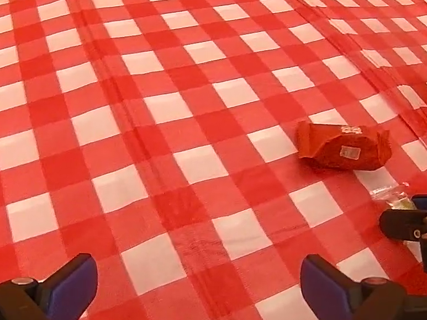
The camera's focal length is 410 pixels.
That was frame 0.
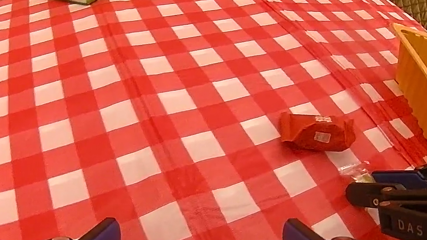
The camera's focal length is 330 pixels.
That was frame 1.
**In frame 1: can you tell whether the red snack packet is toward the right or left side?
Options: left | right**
right

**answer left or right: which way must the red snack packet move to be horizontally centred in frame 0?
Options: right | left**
left

